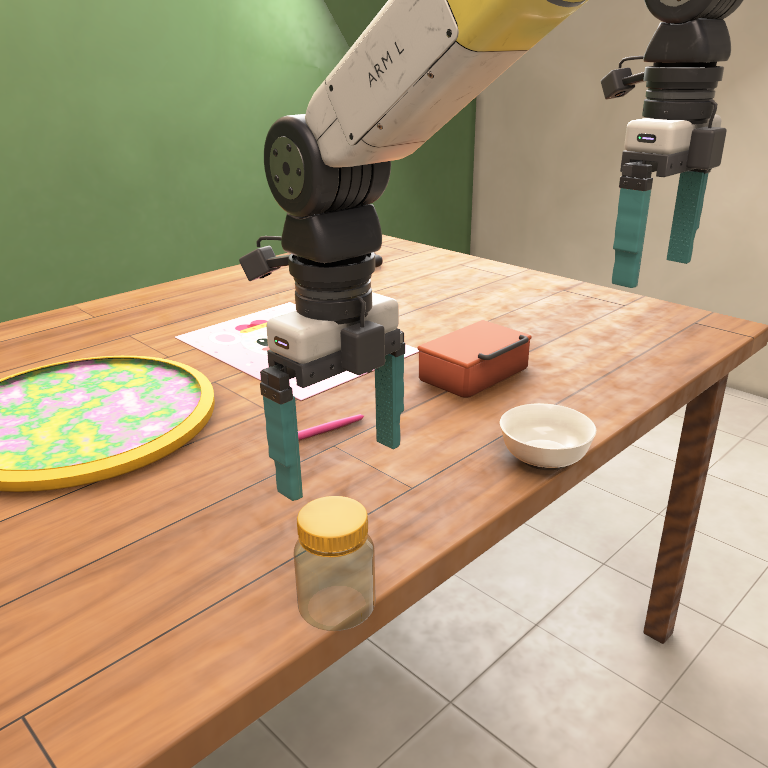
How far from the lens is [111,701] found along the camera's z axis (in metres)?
0.572

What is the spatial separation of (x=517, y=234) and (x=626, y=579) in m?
1.857

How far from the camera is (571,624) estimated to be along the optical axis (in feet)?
5.405

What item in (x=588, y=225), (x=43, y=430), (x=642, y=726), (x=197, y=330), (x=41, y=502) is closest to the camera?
(x=41, y=502)

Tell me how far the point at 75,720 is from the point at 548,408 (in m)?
0.630

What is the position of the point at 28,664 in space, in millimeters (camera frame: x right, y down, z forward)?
(-301, 238, 608)

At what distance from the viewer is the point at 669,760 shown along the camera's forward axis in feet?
4.378

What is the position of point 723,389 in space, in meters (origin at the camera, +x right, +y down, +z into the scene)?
(0.636, 0.010, 1.343)

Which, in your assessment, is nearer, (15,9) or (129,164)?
(15,9)

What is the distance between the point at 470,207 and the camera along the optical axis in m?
3.361

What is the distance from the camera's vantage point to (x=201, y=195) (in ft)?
7.749

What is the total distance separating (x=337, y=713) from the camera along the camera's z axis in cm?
143.6

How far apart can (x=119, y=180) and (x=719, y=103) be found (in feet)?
6.576

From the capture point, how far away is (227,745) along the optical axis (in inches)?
54.08

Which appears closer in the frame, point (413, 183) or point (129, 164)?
point (129, 164)

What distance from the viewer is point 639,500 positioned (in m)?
2.087

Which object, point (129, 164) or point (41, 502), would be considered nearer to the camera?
point (41, 502)

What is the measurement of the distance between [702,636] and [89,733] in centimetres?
145.0

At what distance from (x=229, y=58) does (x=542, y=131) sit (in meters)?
1.346

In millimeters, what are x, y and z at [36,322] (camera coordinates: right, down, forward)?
(-659, -117, 1360)

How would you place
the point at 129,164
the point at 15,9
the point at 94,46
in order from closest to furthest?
the point at 15,9, the point at 94,46, the point at 129,164

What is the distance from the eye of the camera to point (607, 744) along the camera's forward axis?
1.366 meters

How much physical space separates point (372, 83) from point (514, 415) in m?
0.560
